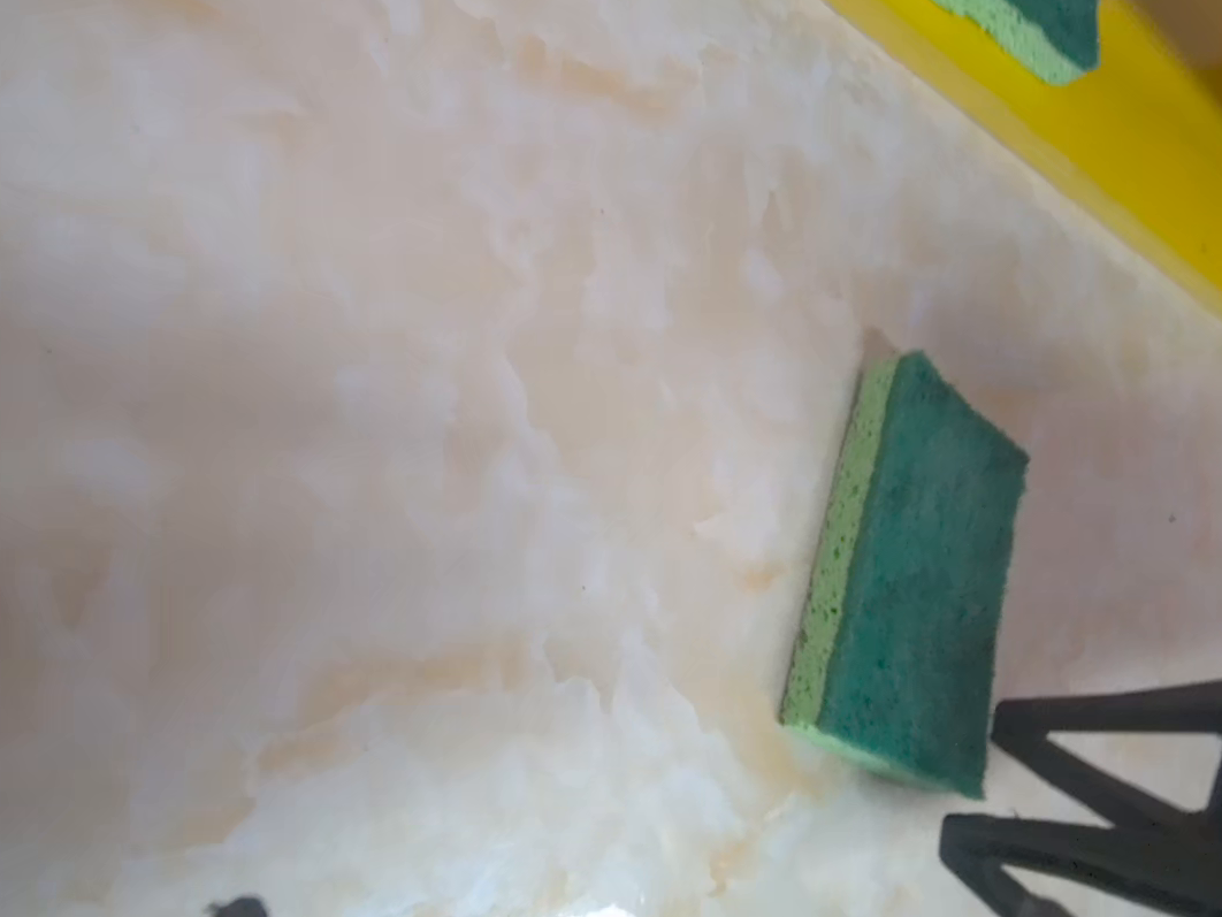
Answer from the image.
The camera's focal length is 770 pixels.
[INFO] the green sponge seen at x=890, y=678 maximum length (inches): 4.5
